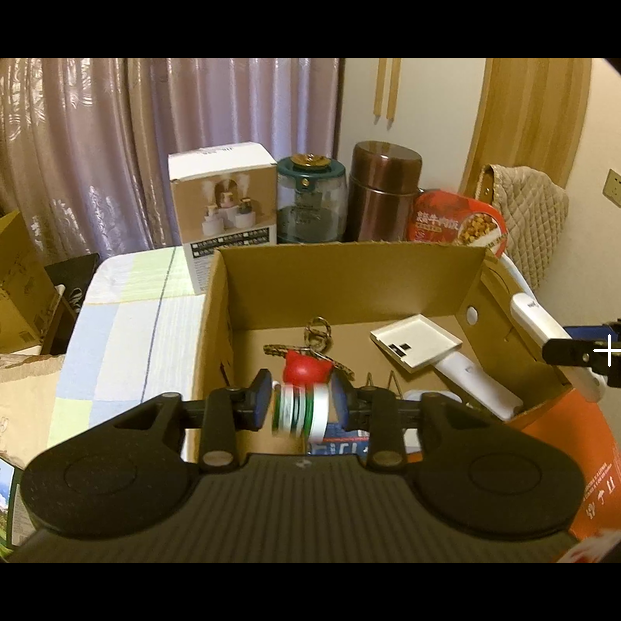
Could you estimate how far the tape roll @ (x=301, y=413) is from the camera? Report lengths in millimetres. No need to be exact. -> 133
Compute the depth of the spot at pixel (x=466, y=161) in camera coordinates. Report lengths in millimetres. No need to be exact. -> 500
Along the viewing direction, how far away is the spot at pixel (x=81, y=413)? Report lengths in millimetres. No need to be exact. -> 259
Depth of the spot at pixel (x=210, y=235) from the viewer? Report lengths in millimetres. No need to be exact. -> 353
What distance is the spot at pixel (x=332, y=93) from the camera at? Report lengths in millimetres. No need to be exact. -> 984
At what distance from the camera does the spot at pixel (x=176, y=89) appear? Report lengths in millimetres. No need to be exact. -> 820
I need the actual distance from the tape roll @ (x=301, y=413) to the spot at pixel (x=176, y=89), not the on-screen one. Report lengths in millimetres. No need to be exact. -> 1231
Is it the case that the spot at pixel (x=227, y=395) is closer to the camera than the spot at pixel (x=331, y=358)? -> Yes.
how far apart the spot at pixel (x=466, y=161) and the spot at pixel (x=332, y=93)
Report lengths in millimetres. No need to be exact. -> 791
